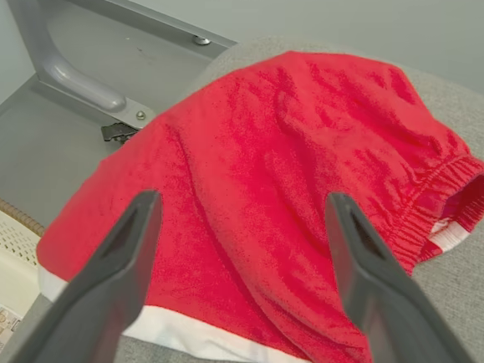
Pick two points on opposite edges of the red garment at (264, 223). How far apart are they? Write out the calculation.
True size ~ 22.4 cm
Endpoints: (177, 348), (378, 62)
Apparent size = sqrt((378 - 177)**2 + (348 - 62)**2) = 350 px
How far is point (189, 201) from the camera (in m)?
0.247
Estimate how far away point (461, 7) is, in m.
0.565
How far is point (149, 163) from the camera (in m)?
0.262
